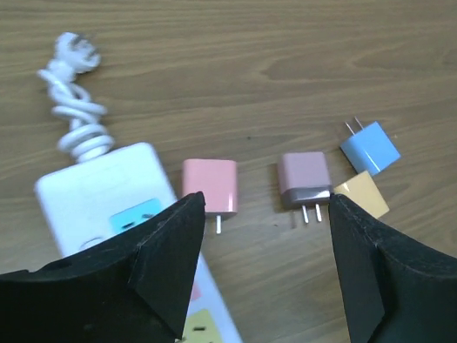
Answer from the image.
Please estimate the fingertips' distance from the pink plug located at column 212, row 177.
12.3 cm
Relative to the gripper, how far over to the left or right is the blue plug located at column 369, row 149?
9.0 cm right
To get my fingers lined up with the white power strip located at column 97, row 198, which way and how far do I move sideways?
11.8 cm left
